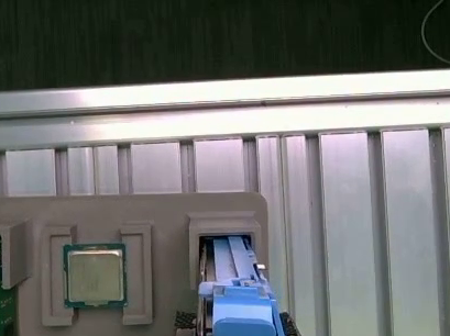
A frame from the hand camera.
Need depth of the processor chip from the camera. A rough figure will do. The camera is 0.25 meters from the processor chip.
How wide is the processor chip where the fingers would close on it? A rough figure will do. Something like 0.04 meters.
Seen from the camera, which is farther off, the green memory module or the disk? The farther one is the green memory module.
